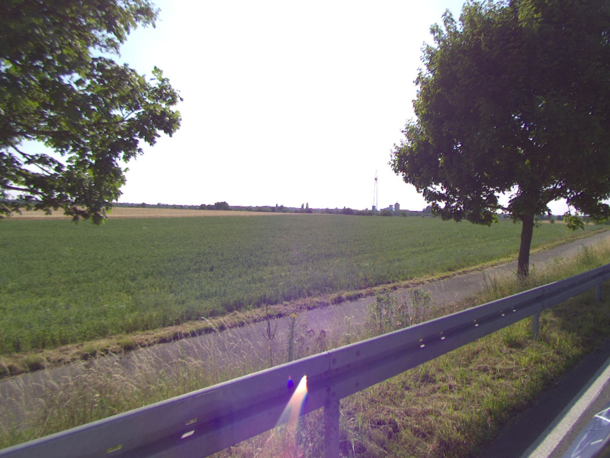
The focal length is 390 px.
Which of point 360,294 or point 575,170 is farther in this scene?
point 360,294

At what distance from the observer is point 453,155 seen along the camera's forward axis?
13.1 m

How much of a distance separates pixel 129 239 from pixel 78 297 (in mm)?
21827

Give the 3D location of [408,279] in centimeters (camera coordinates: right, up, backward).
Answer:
(492, -232, -1871)

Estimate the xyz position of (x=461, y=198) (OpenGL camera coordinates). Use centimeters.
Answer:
(578, 107, -1450)

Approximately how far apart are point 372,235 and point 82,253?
2977cm

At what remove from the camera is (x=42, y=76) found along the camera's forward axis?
2333 millimetres

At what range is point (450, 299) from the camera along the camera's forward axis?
14.5m

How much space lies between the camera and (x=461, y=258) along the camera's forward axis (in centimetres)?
2482

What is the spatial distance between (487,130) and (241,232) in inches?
1449

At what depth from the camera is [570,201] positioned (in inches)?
579

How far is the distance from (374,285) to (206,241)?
2002 centimetres

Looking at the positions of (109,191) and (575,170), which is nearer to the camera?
(109,191)

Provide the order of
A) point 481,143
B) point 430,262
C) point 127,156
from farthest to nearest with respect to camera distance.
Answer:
1. point 430,262
2. point 481,143
3. point 127,156

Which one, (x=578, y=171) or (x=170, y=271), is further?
(x=170, y=271)

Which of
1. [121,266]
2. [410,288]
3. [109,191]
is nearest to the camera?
[109,191]

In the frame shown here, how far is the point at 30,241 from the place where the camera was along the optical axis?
2922cm

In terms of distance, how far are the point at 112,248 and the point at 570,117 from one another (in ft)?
86.7

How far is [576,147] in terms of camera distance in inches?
411

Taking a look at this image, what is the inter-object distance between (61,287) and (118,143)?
12.3 meters

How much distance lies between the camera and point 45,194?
12.6ft

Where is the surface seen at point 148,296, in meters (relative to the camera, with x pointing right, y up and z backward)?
(-5.20, -2.14, -12.84)

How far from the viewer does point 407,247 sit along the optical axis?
3099 cm
